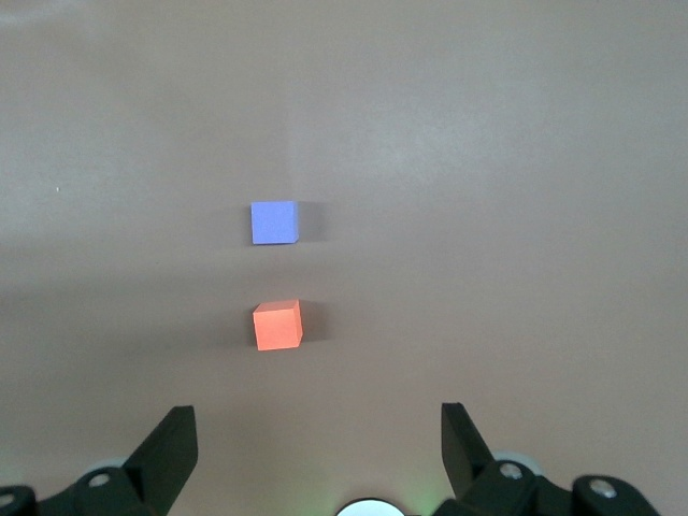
> Does the sky-blue block @ [273, 217] span more than 100 millimetres in width?
Options: Yes | No
No
> So if the sky-blue block @ [273, 217] were to go to where the orange block @ [277, 317] is, what's that move in the camera's left/right, up/down and forward/back?
Options: 2 millimetres right / 147 millimetres down / 26 millimetres forward | 2 millimetres right / 147 millimetres up / 26 millimetres forward
2 millimetres right / 147 millimetres down / 26 millimetres forward
